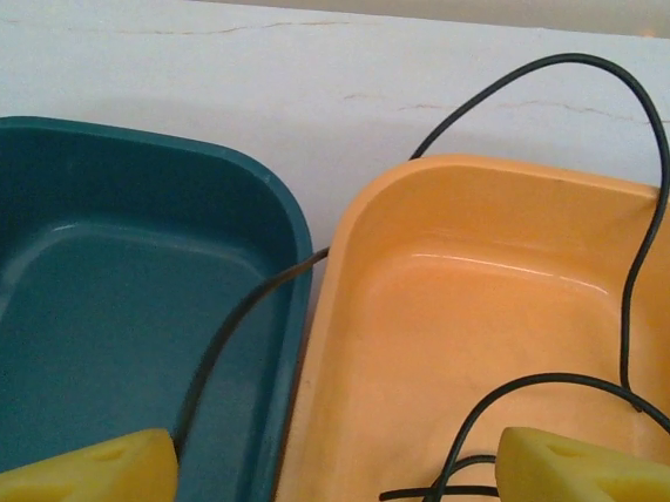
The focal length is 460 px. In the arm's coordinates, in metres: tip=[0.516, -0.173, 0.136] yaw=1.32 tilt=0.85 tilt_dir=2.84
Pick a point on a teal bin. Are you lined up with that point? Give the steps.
Teal bin: pixel (107, 243)
Where the gripper would land if lowered straight down: (322, 464)
Offset right in the image ≈ -0.107 m
Offset up in the image ≈ 0.102 m
Image right, in the arm's axes = (cos(yaw), sin(yaw)) = (cos(1.32), sin(1.32)) = (0.248, 0.969)
Image up, in the arm's axes = (-sin(yaw), cos(yaw)) = (-0.969, 0.248)
Move = offset right · image right + offset up · image up = -0.107 · (0.248, 0.969) + 0.102 · (-0.969, 0.248) = (-0.125, -0.078) m
Goal = tip + move = (0.516, -0.173) + (-0.125, -0.078) = (0.391, -0.251) m
Length of the move = √((-0.125)² + (-0.078)²) = 0.147 m
Lined up (within 0.02 m)? 0.147 ≥ 0.02, so no
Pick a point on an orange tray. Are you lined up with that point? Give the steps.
Orange tray: pixel (476, 270)
Where the gripper would land if lowered straight down: (322, 464)
Offset right in the image ≈ 0.075 m
Offset up in the image ≈ 0.087 m
Image right, in the arm's axes = (cos(yaw), sin(yaw)) = (cos(1.32), sin(1.32)) = (0.248, 0.969)
Image up, in the arm's axes = (-sin(yaw), cos(yaw)) = (-0.969, 0.248)
Move = offset right · image right + offset up · image up = 0.075 · (0.248, 0.969) + 0.087 · (-0.969, 0.248) = (-0.066, 0.094) m
Goal = tip + move = (0.516, -0.173) + (-0.066, 0.094) = (0.450, -0.079) m
Length of the move = √((-0.066)² + 0.094²) = 0.115 m
Lined up (within 0.02 m)? 0.115 ≥ 0.02, so no
